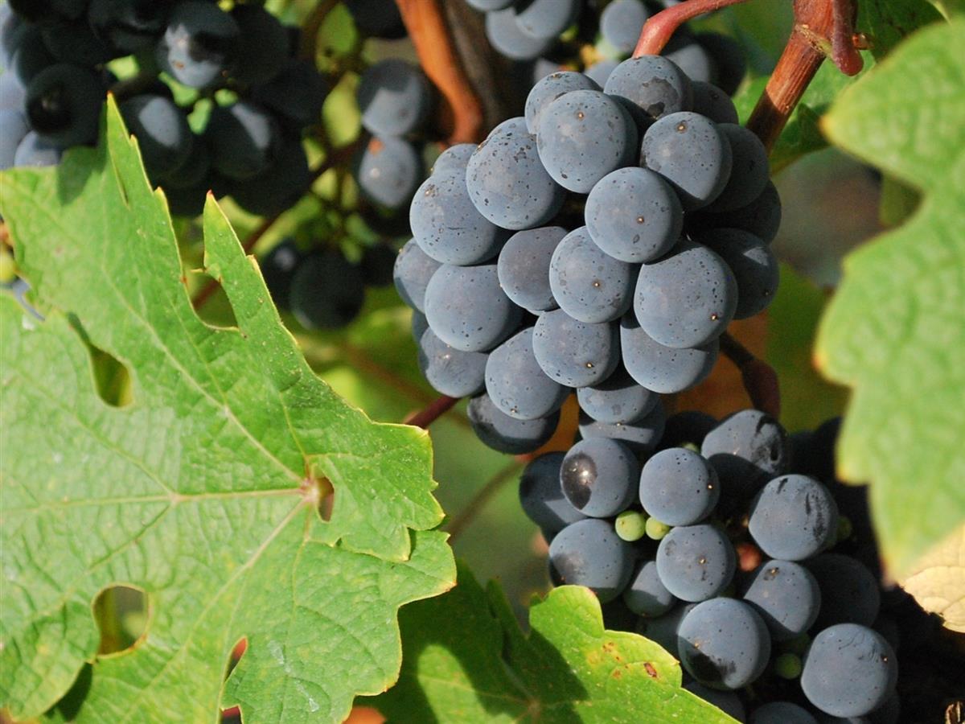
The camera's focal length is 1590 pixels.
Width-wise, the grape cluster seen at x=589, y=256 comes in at 2 inches.
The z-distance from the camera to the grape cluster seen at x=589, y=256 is 9 inches.
